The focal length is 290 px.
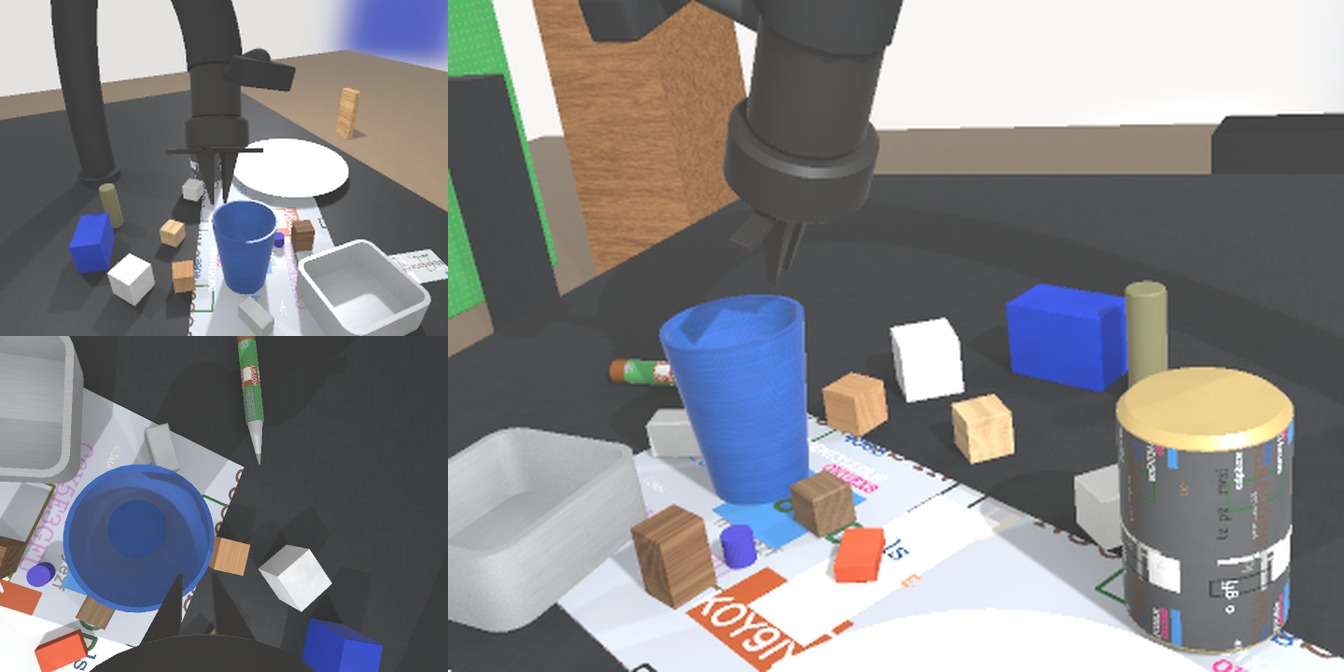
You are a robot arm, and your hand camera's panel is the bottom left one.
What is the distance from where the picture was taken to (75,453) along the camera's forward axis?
23.0 centimetres

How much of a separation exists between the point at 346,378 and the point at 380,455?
98 mm

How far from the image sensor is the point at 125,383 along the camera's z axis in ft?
0.877

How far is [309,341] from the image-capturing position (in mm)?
333

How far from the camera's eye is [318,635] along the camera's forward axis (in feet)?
0.987

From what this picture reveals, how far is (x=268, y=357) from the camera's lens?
31.6cm

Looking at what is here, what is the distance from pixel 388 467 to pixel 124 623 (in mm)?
339

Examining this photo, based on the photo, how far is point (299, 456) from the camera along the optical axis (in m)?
0.324

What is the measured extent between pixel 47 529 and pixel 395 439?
1.288 ft

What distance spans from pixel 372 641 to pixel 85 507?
281mm

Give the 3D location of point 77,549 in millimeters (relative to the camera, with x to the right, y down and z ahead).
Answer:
(-86, 26, 162)

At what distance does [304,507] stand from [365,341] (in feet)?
0.707

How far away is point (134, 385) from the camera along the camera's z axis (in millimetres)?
270

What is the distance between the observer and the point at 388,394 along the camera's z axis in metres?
0.365

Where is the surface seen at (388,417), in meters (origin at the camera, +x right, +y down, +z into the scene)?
(0.197, -0.104, 0.364)

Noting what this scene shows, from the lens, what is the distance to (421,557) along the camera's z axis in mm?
372

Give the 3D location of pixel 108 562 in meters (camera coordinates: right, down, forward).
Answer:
(-0.087, 0.043, 0.209)
